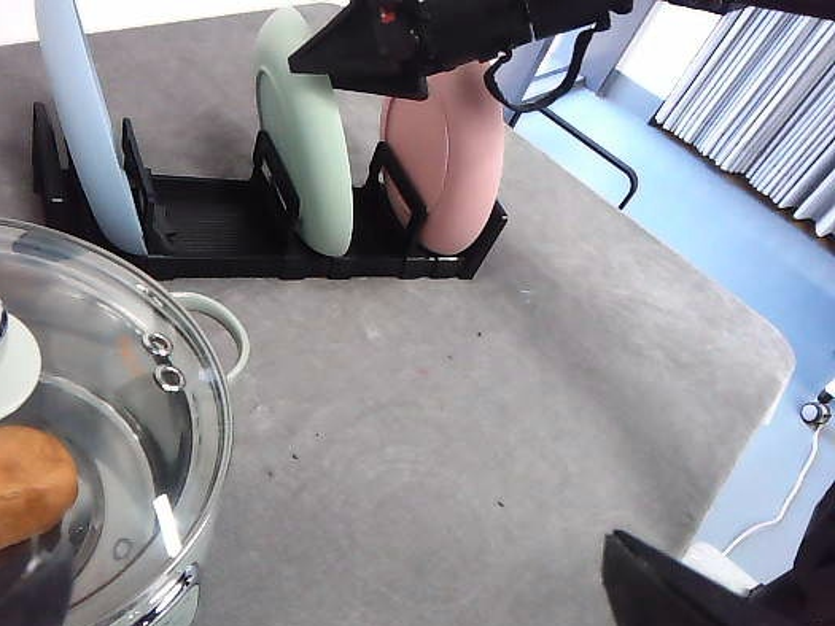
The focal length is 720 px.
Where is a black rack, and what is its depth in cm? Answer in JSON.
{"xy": [207, 226], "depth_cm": 66.4}
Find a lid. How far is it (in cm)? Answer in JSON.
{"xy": [129, 390], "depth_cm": 43.3}
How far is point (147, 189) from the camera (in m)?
0.608
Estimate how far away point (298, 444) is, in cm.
54.2
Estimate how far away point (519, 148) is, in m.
0.980
